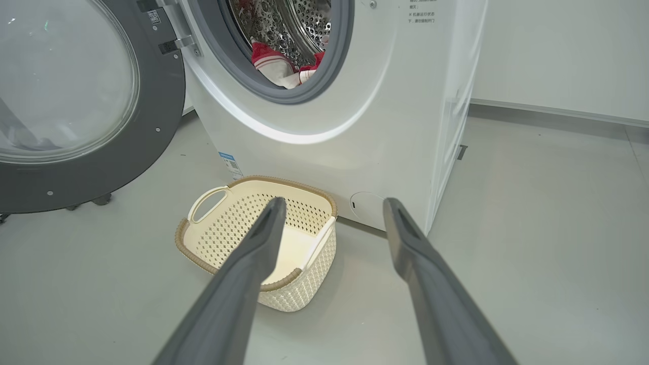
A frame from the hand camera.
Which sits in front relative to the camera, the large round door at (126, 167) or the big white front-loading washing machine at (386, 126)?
the big white front-loading washing machine
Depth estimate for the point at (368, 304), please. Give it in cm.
48.8 cm
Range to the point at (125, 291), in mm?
593 mm
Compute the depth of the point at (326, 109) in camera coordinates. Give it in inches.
17.9 in
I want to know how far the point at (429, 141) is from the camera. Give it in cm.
38.2 cm
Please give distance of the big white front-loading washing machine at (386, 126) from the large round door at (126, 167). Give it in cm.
48.1 cm
